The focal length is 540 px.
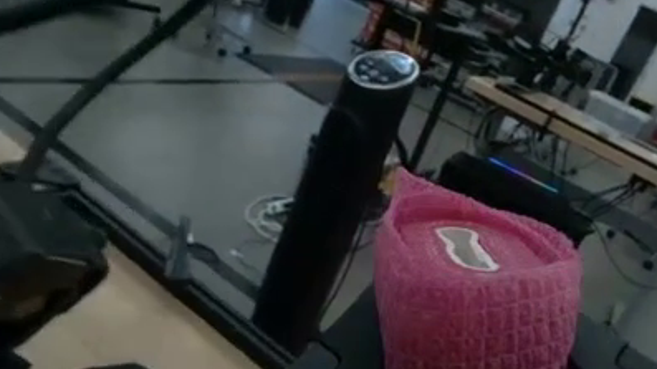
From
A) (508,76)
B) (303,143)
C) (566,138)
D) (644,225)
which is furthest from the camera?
(303,143)

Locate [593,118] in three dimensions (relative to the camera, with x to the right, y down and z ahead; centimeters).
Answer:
(115.4, -29.1, 221.8)

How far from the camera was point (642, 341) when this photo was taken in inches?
97.33

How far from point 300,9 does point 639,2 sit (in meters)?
3.072

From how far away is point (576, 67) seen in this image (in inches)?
98.14

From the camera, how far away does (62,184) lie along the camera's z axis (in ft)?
2.157

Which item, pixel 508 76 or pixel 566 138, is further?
pixel 508 76

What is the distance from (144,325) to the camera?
20.85 inches

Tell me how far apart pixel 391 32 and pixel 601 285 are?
1.845 m

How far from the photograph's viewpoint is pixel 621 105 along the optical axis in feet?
6.984

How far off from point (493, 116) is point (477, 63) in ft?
0.900

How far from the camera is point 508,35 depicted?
8.591 feet

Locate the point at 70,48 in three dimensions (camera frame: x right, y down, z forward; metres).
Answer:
(-1.569, -0.833, 3.584)

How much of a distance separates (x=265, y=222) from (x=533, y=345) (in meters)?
2.400

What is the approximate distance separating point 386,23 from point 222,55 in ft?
6.714

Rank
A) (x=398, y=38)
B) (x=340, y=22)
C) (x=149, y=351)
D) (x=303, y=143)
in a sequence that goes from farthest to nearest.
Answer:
(x=340, y=22), (x=303, y=143), (x=398, y=38), (x=149, y=351)

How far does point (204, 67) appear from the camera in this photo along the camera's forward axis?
418.4 cm

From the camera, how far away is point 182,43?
176.82 inches

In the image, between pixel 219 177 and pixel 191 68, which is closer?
pixel 219 177

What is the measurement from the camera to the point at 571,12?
4.411 meters

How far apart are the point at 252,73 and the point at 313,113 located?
2.236ft

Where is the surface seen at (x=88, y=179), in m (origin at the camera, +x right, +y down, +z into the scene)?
(-0.951, -0.017, 2.314)
